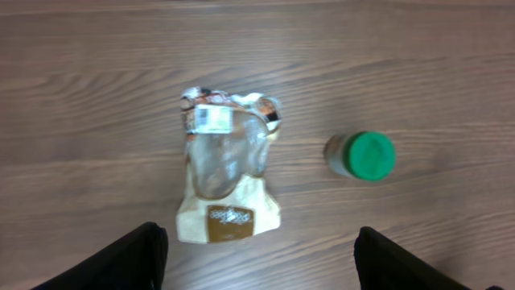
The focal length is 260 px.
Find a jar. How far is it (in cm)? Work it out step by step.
Location: (358, 152)
Edge pixels: (324, 156), (395, 156)
Size in pixels = 395 − 324 = 71 px
True size ≈ 10.3 cm
Distance from the camera = focal length × true size / size in pixels = 260 × 10.3 / 71 = 37.7 cm
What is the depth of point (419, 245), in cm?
45.2
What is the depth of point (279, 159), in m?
0.415
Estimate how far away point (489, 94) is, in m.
0.467
